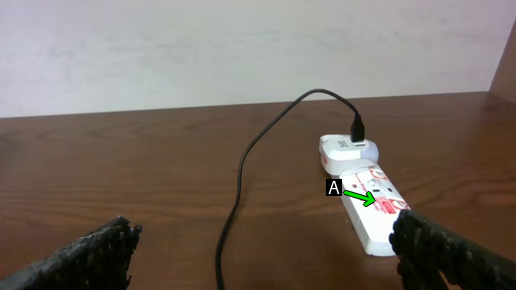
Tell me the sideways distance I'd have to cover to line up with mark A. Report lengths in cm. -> 13.1 cm right
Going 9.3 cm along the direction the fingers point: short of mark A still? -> Yes
